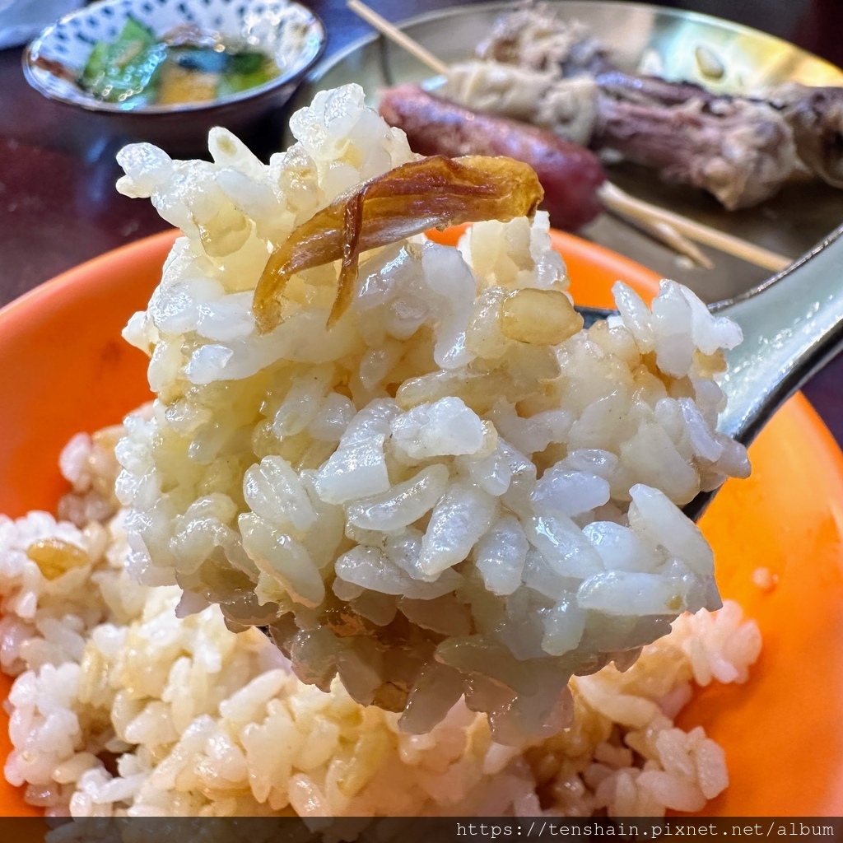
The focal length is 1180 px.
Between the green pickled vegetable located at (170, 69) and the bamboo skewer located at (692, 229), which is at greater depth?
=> The green pickled vegetable
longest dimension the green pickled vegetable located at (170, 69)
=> About 6.9 cm
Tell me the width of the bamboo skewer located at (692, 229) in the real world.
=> About 0.5 cm
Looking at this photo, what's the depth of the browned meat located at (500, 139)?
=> About 37.5 cm
